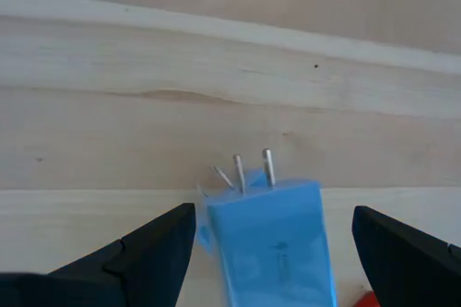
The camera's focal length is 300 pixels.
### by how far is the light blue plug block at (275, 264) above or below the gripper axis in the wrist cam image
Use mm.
down 18 mm

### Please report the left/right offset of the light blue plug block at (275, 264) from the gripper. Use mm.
right 1 mm

